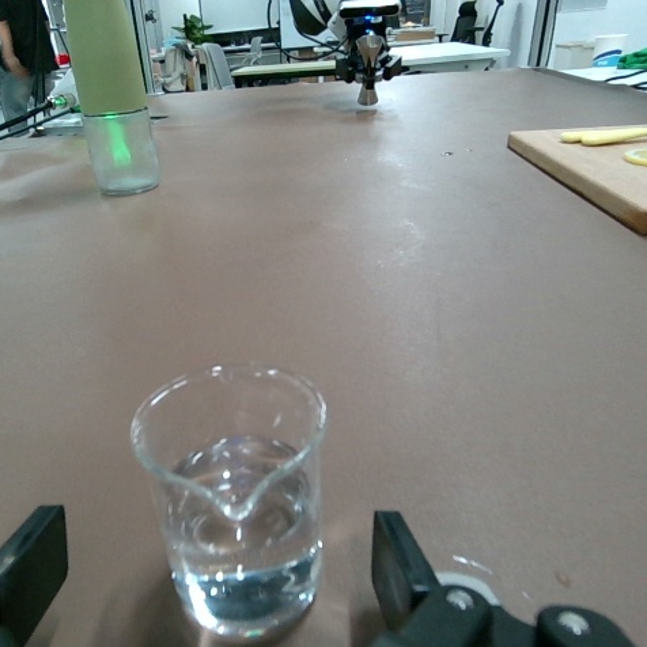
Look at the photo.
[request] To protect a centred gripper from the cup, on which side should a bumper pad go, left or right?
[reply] left
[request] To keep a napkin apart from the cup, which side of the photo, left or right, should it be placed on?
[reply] right
